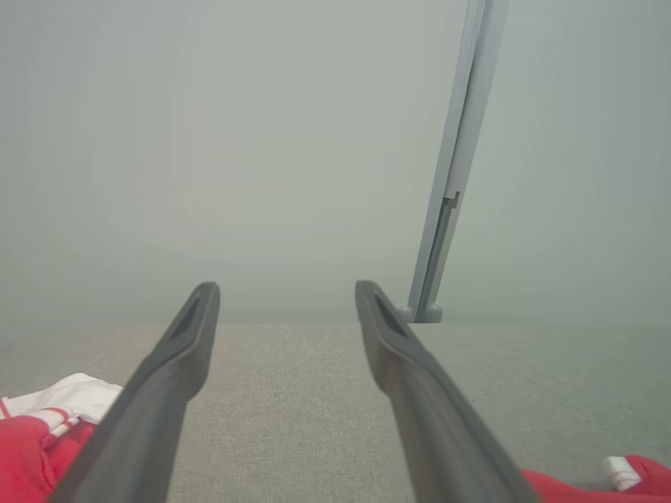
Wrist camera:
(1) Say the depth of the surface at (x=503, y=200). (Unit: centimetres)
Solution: 76.5 centimeters from the camera.
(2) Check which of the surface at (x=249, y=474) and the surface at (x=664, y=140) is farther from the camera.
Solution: The surface at (x=664, y=140), by depth.
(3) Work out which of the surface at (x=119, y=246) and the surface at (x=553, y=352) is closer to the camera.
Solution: The surface at (x=553, y=352) is closer.
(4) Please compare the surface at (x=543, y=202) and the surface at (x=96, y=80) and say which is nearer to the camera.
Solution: The surface at (x=96, y=80) is closer.
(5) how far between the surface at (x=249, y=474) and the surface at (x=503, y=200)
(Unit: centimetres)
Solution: I get 72.3 centimeters.
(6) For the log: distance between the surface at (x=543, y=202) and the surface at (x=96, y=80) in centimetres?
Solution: About 88.8 centimeters apart.
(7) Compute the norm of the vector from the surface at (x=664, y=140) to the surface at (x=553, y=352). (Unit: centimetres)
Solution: I get 65.4 centimeters.
